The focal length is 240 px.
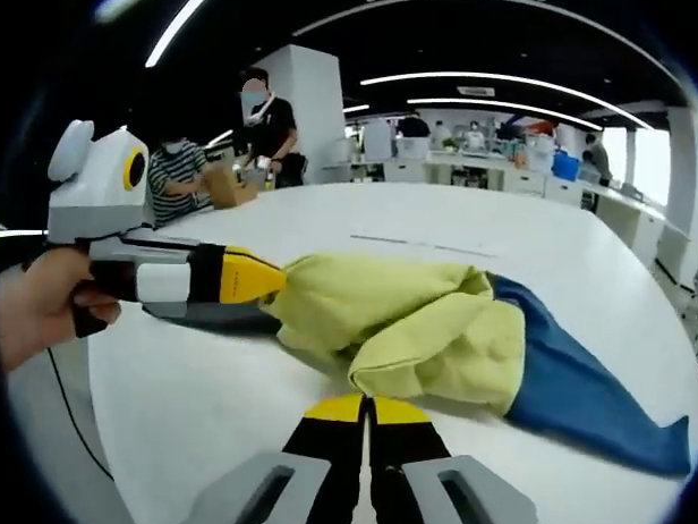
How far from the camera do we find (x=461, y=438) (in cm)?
12.7

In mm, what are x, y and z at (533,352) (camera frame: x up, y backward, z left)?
(-84, -172, -180)

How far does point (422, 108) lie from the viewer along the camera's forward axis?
5235mm

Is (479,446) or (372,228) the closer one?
(479,446)

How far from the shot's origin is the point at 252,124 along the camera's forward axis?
134.6 centimetres

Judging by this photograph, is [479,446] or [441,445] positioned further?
[479,446]

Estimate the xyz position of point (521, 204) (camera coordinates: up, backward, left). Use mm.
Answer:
(205, -631, -565)

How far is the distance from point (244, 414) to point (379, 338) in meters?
0.14

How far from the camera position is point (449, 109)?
4.97 metres

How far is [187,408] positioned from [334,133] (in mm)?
3281

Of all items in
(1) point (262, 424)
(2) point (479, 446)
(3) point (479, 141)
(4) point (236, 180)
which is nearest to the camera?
(2) point (479, 446)

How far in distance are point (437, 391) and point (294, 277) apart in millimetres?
139

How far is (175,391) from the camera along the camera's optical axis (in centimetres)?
18.7

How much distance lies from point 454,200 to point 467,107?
20.297 feet

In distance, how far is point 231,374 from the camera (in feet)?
0.69

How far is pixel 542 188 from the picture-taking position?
155.0 cm

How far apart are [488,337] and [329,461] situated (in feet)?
0.62

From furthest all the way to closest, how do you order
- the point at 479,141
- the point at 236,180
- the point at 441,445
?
the point at 479,141 → the point at 236,180 → the point at 441,445

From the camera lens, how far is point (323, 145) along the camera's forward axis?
2.73 m

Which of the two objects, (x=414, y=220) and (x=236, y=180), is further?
(x=236, y=180)

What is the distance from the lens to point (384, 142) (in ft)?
7.24

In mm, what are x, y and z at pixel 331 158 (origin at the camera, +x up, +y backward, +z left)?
(1209, -2611, 213)

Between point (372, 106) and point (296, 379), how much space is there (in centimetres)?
672.7
